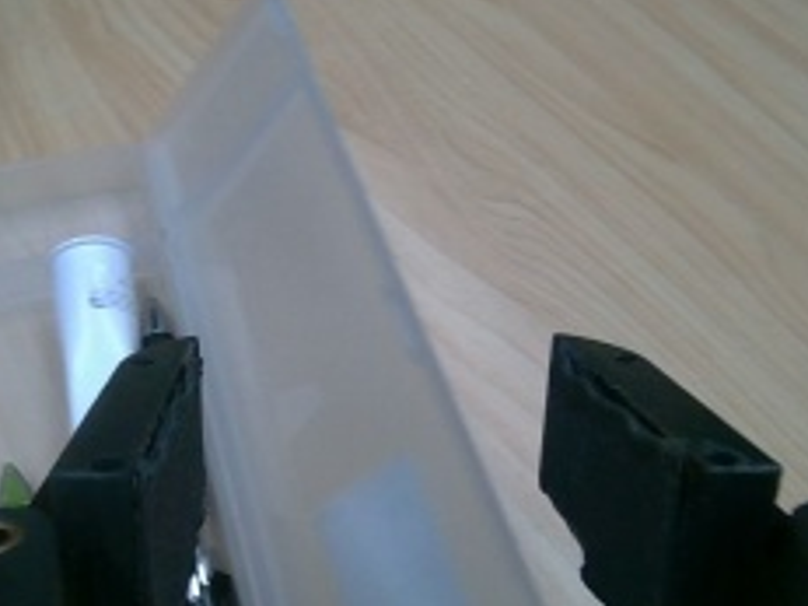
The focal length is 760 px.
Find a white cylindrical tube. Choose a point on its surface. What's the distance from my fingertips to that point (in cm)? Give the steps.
Where the fingertips would meet: pixel (370, 384), depth ≈ 11.2 cm
White cylindrical tube: pixel (96, 317), depth ≈ 21.8 cm
Forward = object depth - fingertip depth = 21.8 - 11.2 = 10.6 cm
Right of the fingertips ≈ -7.0 cm
Down from the fingertips ≈ -1.3 cm
Straight-line distance = √(forward² + right² + down²) = √(10.6² + (-7.0)² + (-1.3)²) = 12.8 cm
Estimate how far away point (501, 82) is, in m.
0.32
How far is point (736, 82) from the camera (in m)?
0.32
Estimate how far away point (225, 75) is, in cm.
24.6
